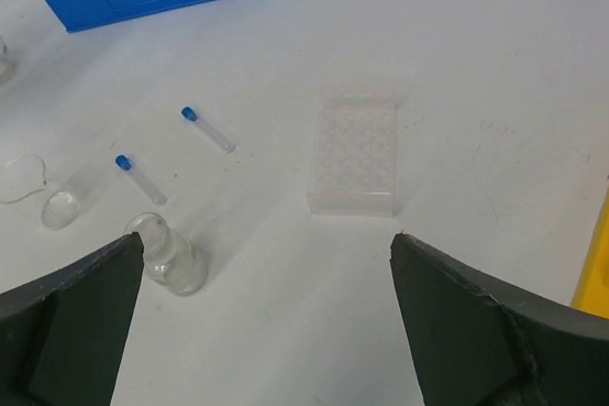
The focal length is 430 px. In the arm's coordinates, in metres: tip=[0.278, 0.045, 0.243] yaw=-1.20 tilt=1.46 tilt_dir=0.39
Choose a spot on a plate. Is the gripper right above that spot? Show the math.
Plate: at (356, 151)
Going straight down, the gripper lands at: (321, 370)
Error right in the picture ~ 0.050 m
Error up in the picture ~ 0.206 m
Picture right, in the arm's axes = (cos(yaw), sin(yaw)) = (cos(-1.20), sin(-1.20)) = (0.362, -0.932)
Picture up, in the arm's axes = (-sin(yaw), cos(yaw)) = (0.932, 0.362)
Move = error right * picture right + error up * picture up = 0.050 * (0.362, -0.932) + 0.206 * (0.932, 0.362) = (0.210, 0.028) m
New position = tip + move = (0.278, 0.045) + (0.210, 0.028) = (0.488, 0.073) m
Length of the move = sqrt(0.210**2 + 0.028**2) = 0.212 m
Lined up (within 0.02 m)? 0.212 >= 0.02, so no
